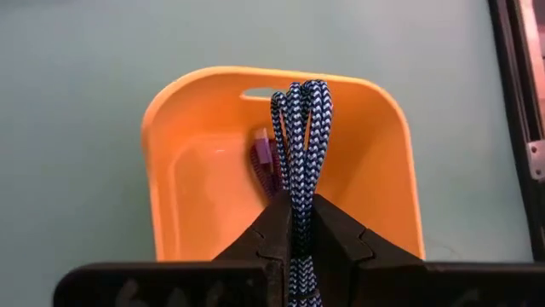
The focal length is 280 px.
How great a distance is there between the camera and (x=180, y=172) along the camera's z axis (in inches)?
7.28

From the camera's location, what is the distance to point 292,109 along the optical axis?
0.101 meters

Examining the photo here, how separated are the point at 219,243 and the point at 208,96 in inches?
4.19

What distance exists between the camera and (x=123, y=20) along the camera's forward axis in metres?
0.187

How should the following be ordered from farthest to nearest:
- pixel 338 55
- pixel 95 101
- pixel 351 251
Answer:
pixel 338 55 → pixel 95 101 → pixel 351 251

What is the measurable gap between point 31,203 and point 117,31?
0.119 meters

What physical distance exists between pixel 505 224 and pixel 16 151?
0.501 metres

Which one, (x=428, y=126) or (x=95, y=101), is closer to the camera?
(x=95, y=101)

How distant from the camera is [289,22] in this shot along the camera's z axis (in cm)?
24.3

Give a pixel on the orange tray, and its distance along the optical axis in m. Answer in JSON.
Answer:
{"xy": [387, 153], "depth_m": 0.174}

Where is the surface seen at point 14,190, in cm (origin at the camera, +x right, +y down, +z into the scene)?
(-14.6, 1.9, 15.3)

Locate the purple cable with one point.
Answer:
[265,162]

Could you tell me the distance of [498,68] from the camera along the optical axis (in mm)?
378

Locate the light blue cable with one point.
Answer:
(300, 136)

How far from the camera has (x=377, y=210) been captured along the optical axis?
0.592 ft

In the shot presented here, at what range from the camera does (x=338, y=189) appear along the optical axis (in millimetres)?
207

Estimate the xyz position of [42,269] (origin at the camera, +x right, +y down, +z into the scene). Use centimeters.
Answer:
(-13.3, 6.4, 15.6)

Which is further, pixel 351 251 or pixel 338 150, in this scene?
pixel 338 150

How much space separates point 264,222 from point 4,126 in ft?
0.558

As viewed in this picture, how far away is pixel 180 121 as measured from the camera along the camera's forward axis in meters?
0.150
